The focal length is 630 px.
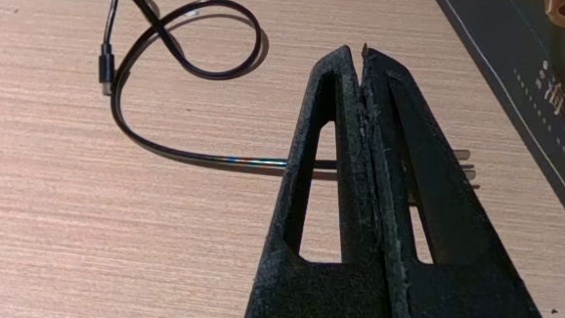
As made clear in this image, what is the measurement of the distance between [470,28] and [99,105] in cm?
22.4

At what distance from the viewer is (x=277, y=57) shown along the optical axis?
38.5 centimetres

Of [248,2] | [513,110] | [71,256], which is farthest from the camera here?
[248,2]

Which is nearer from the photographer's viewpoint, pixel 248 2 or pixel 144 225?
pixel 144 225

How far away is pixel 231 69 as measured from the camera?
373mm

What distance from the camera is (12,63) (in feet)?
1.255

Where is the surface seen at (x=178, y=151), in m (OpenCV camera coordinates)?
(-0.053, -0.005, 0.331)

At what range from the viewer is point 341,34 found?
0.398m

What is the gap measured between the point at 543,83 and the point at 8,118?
28.5cm

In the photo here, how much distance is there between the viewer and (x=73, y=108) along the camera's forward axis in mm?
356

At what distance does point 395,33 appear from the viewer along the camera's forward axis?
0.400m

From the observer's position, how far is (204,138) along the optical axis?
341 mm

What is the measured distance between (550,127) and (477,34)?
0.276 feet

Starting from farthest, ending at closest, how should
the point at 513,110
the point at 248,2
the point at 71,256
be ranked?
the point at 248,2
the point at 513,110
the point at 71,256

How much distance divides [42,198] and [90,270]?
52mm

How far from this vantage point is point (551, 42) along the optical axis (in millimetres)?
293

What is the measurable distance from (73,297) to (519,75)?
243 mm

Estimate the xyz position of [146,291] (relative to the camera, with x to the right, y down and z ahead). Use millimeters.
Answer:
(-58, 56, 281)

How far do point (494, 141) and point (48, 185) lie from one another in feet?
0.766

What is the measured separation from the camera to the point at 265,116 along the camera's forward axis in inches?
13.81

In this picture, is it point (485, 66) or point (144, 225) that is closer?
point (144, 225)

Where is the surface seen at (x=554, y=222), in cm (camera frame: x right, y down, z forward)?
(13.3, 3.1, 30.6)
